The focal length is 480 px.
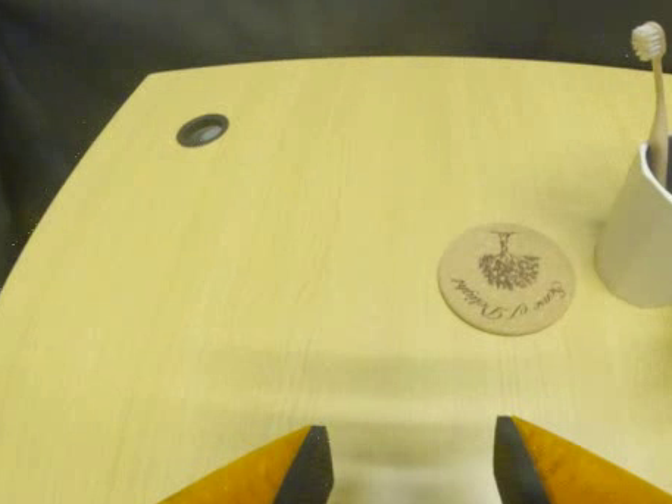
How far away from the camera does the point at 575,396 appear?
271mm

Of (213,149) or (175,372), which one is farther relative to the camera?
(213,149)

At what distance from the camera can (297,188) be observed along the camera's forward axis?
16.60 inches

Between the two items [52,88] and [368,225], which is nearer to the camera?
[368,225]

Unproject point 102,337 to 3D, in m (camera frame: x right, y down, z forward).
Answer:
(-0.192, 0.080, 0.346)

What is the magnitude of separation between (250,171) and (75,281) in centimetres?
20.5

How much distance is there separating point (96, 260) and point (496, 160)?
1.257 ft

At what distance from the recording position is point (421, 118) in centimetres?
45.4

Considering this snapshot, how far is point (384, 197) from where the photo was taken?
1.308ft

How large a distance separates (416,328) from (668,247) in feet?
0.594

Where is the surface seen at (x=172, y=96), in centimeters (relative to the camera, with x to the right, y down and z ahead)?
(-21.6, -22.4, 55.3)

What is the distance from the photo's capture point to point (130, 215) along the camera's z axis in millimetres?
428

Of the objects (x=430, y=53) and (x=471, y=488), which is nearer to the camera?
(x=471, y=488)

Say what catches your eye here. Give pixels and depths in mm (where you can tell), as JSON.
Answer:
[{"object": "white cup", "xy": [659, 238]}, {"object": "toothbrush", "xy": [655, 99]}, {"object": "counter", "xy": [216, 310], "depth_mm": 354}, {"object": "coaster", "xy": [508, 279], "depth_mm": 330}]

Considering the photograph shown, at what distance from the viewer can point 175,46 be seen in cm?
57.5

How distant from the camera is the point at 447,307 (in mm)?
330

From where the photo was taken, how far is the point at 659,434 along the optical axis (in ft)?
0.783

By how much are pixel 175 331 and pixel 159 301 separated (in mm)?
36
